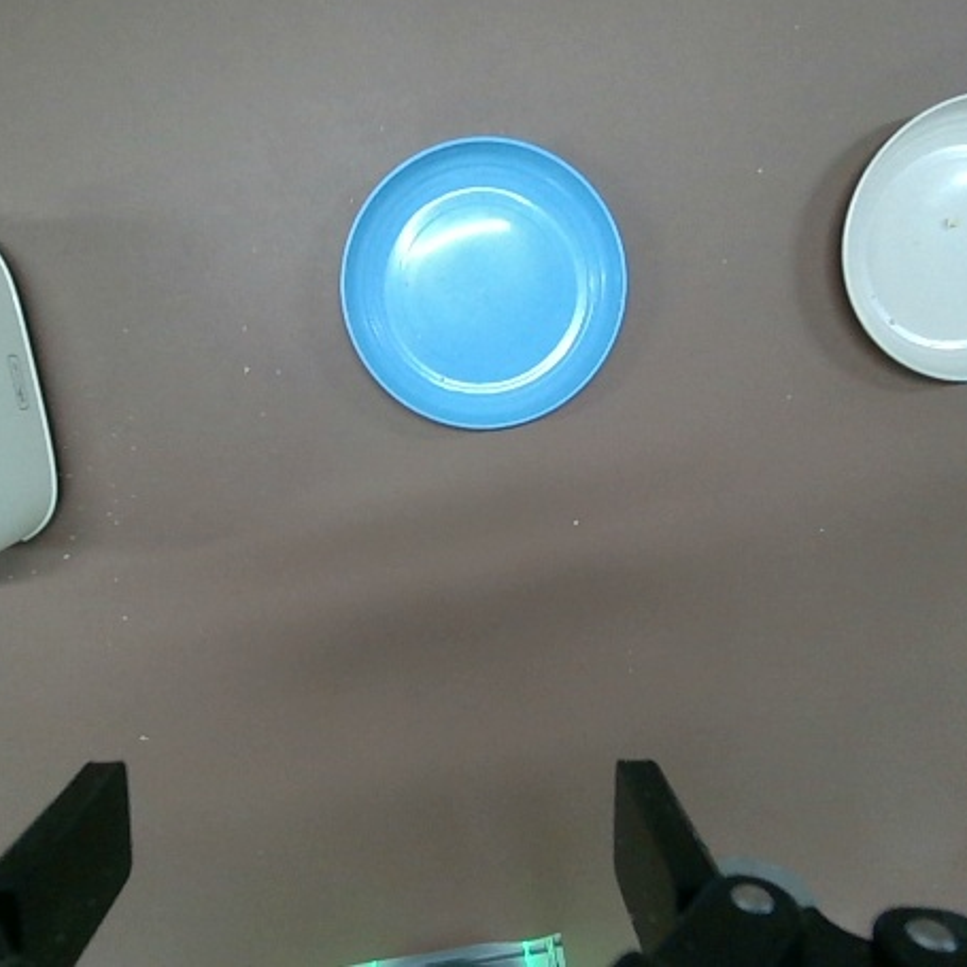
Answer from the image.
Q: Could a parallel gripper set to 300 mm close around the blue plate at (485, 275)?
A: yes
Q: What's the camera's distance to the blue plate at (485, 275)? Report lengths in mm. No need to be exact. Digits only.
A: 585
